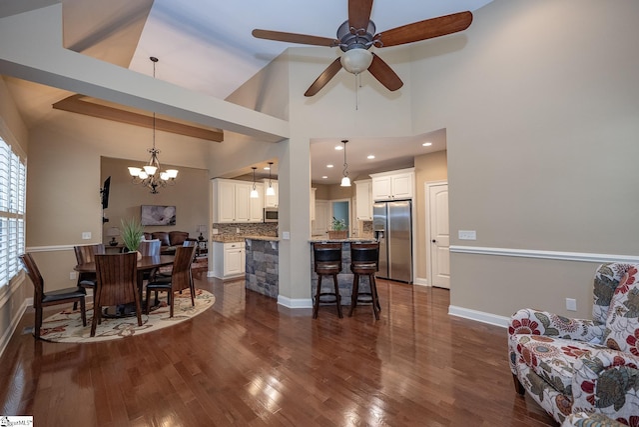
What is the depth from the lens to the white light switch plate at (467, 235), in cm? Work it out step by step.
Edge pixels: (458, 234), (476, 235)
Actual size across the line of sight ≈ 24.5 cm
Apparent size = √((476 - 458)² + (235 - 234)²) = 18 px
Focal length ≈ 270 px
Depth = focal length · actual size / apparent size = 270 · 24.5 / 18 = 367.5 cm
